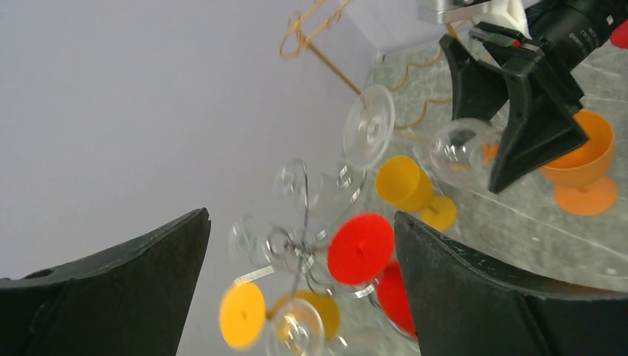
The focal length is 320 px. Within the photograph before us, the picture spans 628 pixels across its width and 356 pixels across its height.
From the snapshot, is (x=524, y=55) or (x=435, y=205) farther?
(x=435, y=205)

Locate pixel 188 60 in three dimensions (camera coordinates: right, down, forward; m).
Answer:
(-0.241, -0.231, 0.615)

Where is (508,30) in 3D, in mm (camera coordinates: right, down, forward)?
(148, -114, 240)

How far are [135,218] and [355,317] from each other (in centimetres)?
46.8

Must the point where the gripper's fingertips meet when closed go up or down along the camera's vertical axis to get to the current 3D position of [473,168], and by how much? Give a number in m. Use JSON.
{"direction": "up", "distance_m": 0.028}

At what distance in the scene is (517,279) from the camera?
0.073 m

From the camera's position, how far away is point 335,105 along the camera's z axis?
88.4 cm

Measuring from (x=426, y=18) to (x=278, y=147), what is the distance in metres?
0.545

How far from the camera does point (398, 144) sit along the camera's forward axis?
0.775m

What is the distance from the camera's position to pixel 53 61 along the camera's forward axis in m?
0.481

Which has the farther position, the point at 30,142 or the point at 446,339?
the point at 30,142

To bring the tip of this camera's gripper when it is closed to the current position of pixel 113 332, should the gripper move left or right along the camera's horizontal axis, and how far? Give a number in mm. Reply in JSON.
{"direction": "left", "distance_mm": 43}

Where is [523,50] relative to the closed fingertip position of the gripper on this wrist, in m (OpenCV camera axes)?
(0.155, -0.109, 0.075)

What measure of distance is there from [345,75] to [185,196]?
1.809 feet

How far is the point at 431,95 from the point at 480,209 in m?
0.322

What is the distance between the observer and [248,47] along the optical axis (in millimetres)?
701

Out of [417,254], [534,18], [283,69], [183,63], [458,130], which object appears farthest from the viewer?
[283,69]

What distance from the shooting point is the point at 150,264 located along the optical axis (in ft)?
0.315

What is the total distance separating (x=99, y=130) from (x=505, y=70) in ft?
1.888

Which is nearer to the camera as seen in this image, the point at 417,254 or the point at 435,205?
the point at 417,254

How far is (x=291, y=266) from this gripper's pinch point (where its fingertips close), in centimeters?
24.6

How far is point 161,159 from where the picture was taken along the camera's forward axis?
0.591 metres

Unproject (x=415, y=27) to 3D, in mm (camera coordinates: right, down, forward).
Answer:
(281, -418, 869)

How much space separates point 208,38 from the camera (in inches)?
25.21

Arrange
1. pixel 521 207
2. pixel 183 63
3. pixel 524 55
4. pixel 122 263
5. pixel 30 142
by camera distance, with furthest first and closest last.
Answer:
pixel 183 63 → pixel 521 207 → pixel 30 142 → pixel 524 55 → pixel 122 263

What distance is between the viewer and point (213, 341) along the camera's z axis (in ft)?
2.179

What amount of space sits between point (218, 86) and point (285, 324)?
507 mm
